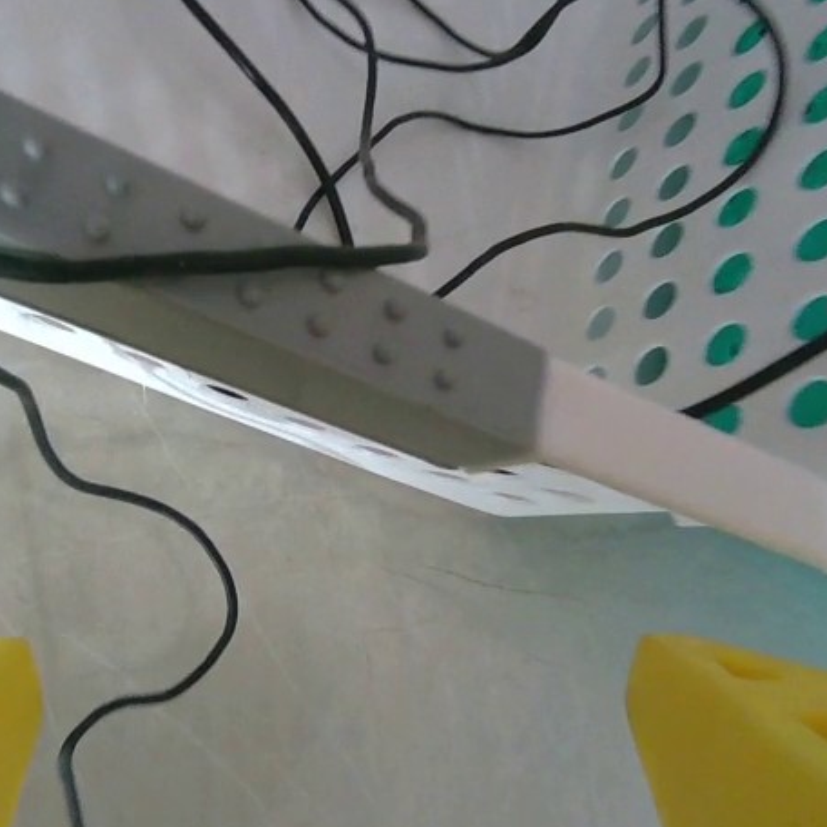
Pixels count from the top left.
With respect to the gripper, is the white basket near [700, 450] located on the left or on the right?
right
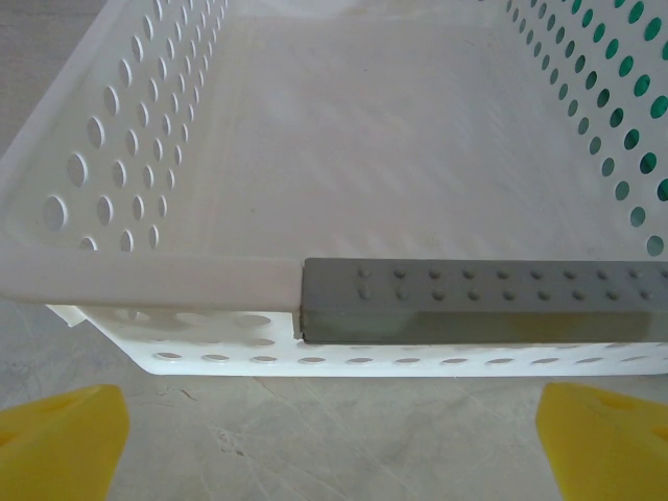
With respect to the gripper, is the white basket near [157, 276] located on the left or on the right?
left
